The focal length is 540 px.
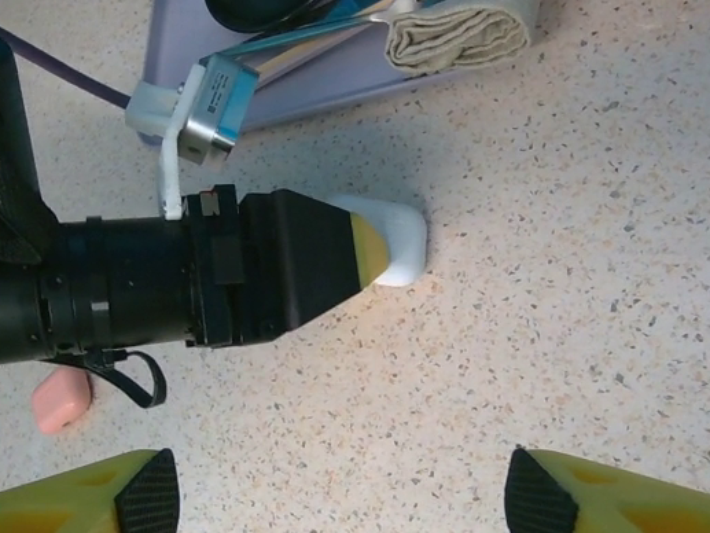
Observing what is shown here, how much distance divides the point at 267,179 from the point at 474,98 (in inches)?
5.76

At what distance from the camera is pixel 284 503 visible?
1.017 feet

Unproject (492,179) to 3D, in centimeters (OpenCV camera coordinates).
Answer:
(7.2, -4.6, 28.6)

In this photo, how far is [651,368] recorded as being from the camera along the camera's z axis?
233 millimetres

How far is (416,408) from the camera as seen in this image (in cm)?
28.2

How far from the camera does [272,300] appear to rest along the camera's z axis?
0.206 m

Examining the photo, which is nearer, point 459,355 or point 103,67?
point 459,355

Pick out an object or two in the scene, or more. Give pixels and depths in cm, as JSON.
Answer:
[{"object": "case", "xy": [398, 238], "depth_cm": 28.5}]

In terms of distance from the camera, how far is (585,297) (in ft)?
0.825

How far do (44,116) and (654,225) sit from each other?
561 millimetres

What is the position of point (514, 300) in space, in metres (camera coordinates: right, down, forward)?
(0.078, 0.017, 0.267)

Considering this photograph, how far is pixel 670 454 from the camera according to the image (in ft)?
0.732

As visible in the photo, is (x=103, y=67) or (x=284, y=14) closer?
(x=284, y=14)

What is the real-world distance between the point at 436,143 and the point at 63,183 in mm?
375

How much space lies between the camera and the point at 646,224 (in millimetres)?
245

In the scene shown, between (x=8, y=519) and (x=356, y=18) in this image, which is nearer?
(x=8, y=519)

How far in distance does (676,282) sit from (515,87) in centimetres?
12.7

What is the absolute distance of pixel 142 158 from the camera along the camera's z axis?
443 mm
